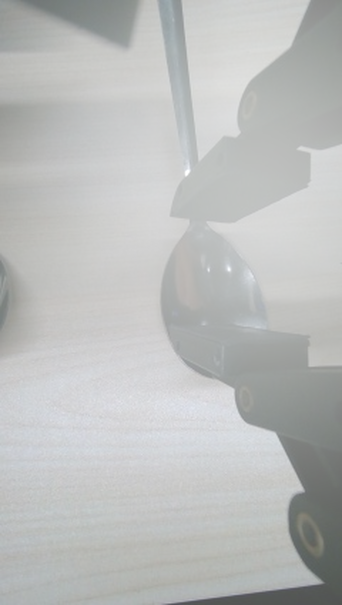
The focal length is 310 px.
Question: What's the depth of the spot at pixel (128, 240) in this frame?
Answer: About 0.115m from the camera.

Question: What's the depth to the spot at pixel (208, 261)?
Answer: 0.093m.

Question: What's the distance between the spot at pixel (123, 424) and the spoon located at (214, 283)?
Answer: Somewhere around 0.059m.

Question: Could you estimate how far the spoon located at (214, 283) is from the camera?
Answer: Depth: 0.093m.

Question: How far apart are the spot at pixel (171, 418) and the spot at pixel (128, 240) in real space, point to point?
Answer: They're about 0.066m apart.

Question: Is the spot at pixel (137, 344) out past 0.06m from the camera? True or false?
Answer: True

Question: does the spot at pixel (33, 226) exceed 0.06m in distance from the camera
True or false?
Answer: True

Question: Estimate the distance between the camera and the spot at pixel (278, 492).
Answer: Depth: 0.107m.

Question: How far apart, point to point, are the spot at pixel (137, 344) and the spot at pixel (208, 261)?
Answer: Looks like 0.040m.

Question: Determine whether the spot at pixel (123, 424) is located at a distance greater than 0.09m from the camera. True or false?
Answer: True

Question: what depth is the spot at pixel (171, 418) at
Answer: That's 0.109m.

